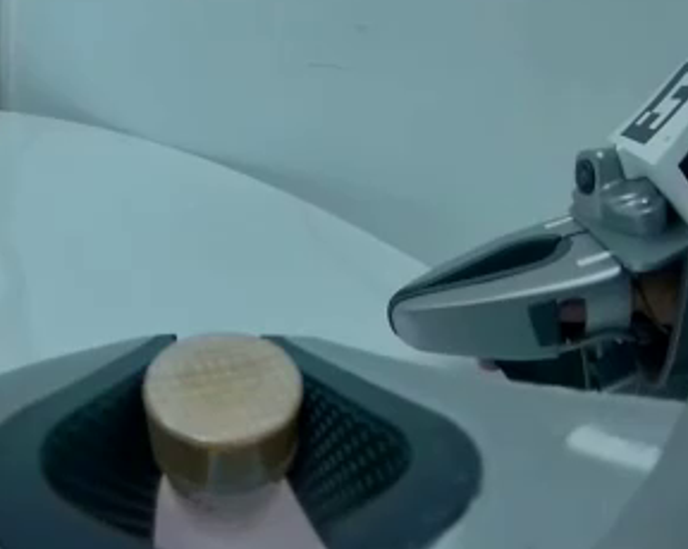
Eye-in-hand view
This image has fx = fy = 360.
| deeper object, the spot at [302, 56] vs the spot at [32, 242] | the spot at [302, 56] |
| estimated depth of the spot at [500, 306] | 0.161m |
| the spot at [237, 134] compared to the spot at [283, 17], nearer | the spot at [283, 17] |
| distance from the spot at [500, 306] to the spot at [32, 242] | 0.319m |
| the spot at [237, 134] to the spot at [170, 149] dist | 0.122m |
